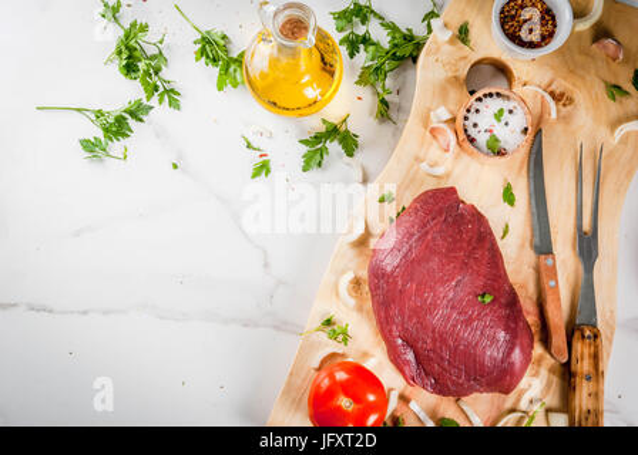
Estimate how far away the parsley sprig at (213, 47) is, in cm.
75.5
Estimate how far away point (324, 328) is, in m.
0.72
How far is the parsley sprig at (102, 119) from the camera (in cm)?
76.9
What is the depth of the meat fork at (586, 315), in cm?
71.2
